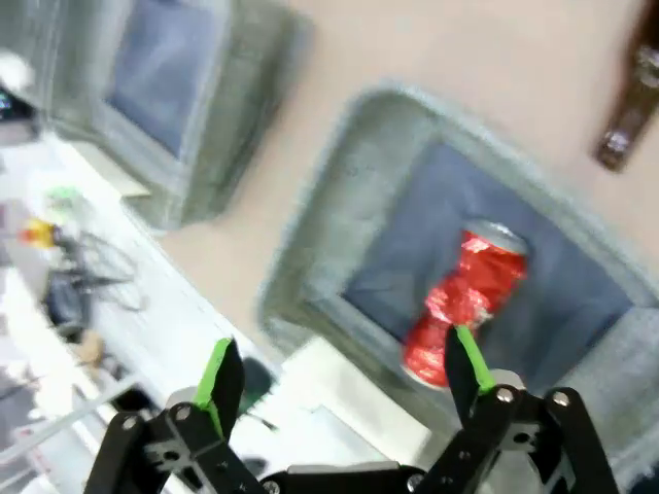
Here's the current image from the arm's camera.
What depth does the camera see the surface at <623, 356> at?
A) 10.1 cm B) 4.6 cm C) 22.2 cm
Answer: C) 22.2 cm
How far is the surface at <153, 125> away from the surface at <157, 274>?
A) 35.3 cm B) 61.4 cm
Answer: A) 35.3 cm
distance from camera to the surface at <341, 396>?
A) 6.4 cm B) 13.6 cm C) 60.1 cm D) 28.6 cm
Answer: D) 28.6 cm
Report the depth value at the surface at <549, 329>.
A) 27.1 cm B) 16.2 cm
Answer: A) 27.1 cm
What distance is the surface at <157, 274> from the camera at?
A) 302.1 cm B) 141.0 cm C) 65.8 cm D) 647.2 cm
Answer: C) 65.8 cm
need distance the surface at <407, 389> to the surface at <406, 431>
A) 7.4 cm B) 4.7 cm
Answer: B) 4.7 cm
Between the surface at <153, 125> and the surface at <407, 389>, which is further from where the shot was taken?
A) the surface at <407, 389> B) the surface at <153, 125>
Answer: B) the surface at <153, 125>
